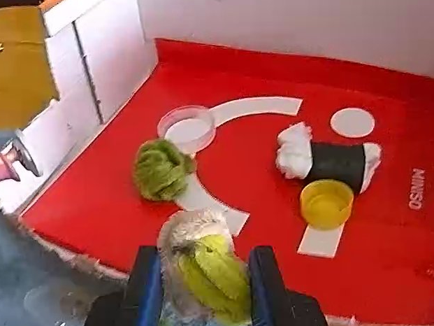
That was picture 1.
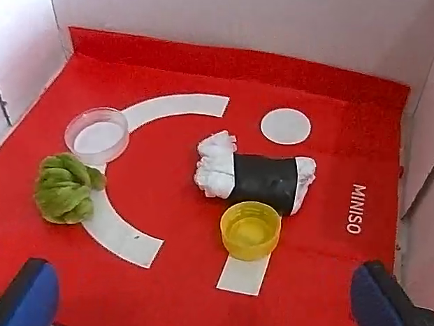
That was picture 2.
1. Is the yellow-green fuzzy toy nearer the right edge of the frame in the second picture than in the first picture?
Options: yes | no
no
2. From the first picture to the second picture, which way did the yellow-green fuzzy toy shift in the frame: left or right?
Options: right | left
left
